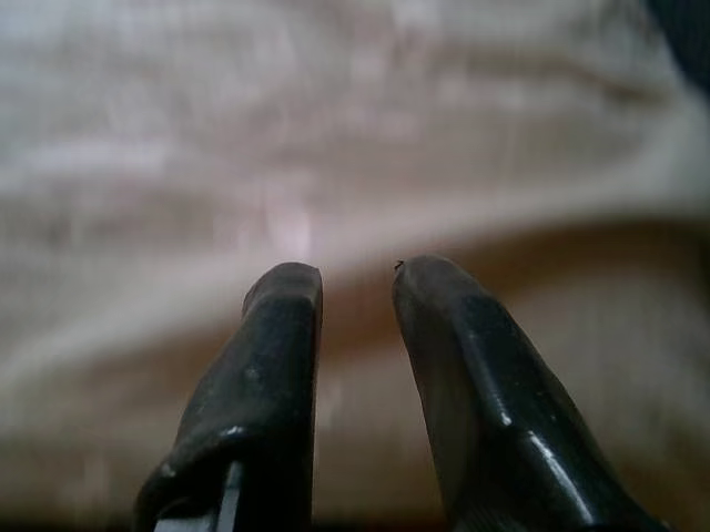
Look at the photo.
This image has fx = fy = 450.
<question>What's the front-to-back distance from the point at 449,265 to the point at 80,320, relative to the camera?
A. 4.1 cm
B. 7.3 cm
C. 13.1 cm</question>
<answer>B. 7.3 cm</answer>
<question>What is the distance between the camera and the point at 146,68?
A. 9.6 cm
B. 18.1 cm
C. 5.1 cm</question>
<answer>B. 18.1 cm</answer>
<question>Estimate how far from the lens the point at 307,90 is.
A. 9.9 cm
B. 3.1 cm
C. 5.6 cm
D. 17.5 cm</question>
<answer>D. 17.5 cm</answer>
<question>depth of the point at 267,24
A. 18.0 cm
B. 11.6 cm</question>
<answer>A. 18.0 cm</answer>
